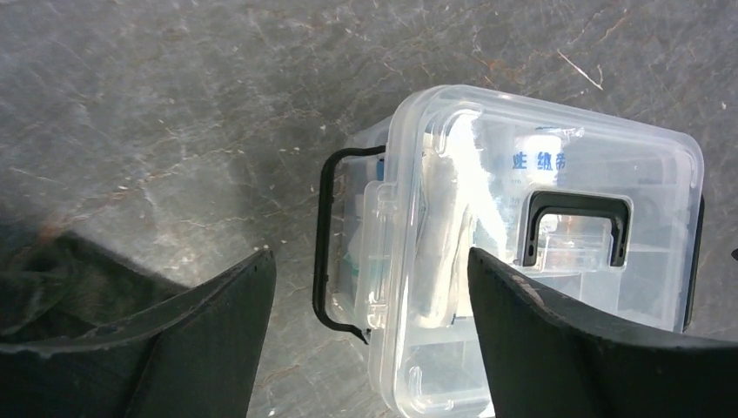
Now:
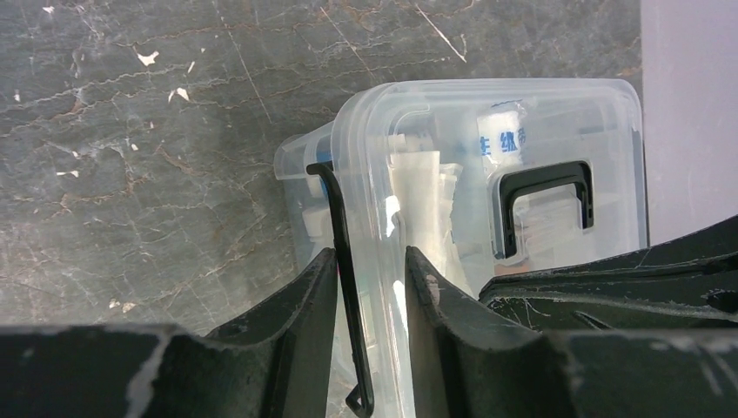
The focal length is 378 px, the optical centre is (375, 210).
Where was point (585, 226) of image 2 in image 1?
moved
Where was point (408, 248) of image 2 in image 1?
moved
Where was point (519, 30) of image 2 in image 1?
[652, 44]
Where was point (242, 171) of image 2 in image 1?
hidden
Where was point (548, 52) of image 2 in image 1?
[682, 58]
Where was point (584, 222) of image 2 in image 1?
moved
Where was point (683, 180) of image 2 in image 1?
out of view
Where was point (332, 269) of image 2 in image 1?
on the gripper
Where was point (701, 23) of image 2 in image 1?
out of view
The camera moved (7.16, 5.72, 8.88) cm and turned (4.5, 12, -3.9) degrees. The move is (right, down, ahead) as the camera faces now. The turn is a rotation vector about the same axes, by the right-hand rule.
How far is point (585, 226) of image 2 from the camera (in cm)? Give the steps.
Same point in image 1: it moved, so can't triangulate
Depth ≈ 21.4 cm
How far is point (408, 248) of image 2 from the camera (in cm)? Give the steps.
Same point in image 1: it moved, so can't triangulate
Depth ≈ 14.2 cm
